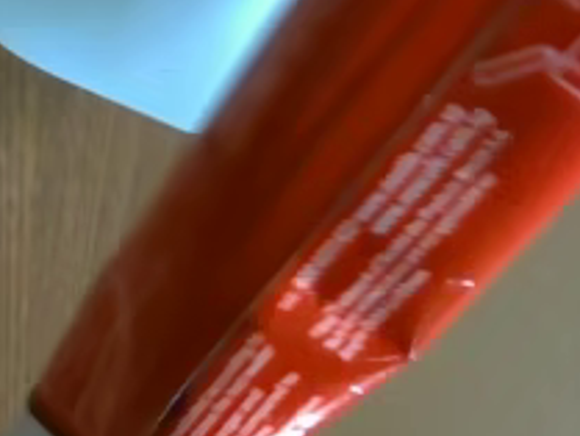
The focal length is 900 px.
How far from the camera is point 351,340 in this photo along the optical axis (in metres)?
0.073

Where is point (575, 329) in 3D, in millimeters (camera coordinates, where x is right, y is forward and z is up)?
(93, 325, -38)

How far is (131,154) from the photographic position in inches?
9.15

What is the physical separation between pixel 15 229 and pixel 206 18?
108 millimetres

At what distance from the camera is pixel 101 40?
0.115 metres

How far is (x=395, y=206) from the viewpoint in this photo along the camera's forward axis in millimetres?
69

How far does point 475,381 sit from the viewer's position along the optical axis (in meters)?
0.366

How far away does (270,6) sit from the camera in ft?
0.331

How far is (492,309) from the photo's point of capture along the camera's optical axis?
0.342m

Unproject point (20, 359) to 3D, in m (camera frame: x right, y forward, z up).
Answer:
(-0.076, 0.244, -0.040)

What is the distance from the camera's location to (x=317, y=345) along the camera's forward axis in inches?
2.86

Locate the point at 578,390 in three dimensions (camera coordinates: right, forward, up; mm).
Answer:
(99, 341, -61)

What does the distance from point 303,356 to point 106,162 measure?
15.8cm

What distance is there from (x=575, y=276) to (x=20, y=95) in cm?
20.7

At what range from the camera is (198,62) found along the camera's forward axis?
0.112 m
